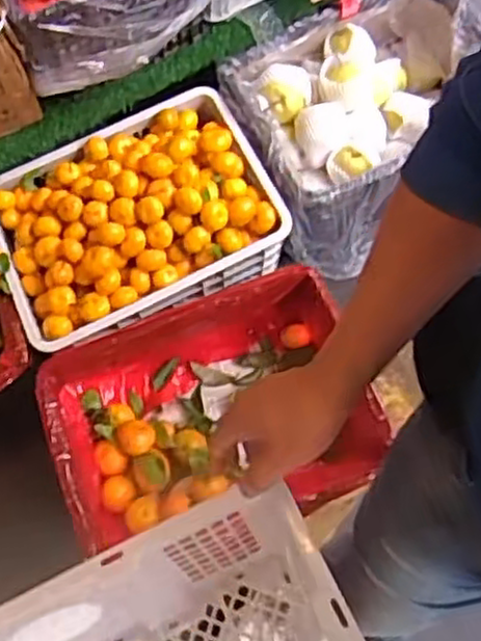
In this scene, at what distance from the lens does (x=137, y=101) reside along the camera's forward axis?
1332mm

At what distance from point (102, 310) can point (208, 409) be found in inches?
10.71

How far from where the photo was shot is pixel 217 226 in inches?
49.75

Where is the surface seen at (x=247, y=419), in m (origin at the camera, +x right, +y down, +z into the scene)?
(0.004, 0.075, 0.615)

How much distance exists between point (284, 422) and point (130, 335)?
0.68 m

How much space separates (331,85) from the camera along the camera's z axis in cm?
135.5

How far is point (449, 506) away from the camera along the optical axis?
0.70 metres

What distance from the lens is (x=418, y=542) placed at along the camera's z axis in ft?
2.46

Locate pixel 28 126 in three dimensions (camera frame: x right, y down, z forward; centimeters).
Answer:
(-38.5, -35.2, 127.1)

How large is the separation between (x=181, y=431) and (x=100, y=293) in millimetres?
282

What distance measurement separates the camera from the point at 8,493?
60.20 inches

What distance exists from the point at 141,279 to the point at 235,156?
28.3 cm

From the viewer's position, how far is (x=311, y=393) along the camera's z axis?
1.962ft

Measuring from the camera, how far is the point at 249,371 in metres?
1.39

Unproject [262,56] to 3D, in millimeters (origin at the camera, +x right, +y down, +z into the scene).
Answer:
(45, -521, 1401)

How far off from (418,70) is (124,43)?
0.72 m

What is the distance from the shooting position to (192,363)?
1393 mm

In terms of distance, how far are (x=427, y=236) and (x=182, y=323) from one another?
72.9 centimetres
